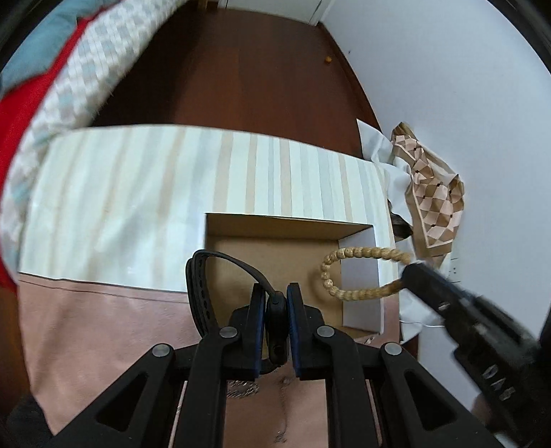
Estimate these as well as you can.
Prompt: What's the range from the camera to the spot at (361, 98)? Tell me briefly.
Response: The depth is 110.8 centimetres.

Prompt: What's the depth of the spot at (354, 54) in this frame? Tell me briefly.
Response: 110.1 centimetres, roughly.

Prompt: Which of the spot at (226, 104) and the spot at (288, 318) is at the greater distance from the camera? Tell me briefly.
Response: It would be the spot at (226, 104).

Prompt: Which is further off, the spot at (133, 199) or the spot at (284, 337)? Tell me briefly.
Response: Farther: the spot at (133, 199)

